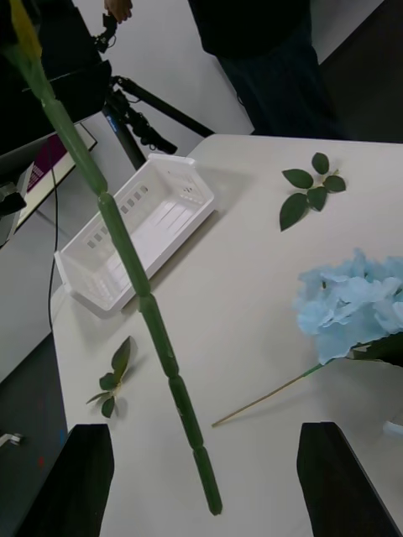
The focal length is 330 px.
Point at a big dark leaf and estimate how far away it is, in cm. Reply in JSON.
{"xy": [294, 207], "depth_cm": 55.7}
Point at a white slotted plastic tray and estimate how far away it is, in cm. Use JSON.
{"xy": [164, 202], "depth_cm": 88.2}
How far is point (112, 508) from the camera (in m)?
0.425
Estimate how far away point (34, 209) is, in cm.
188.2
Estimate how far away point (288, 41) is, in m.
0.979
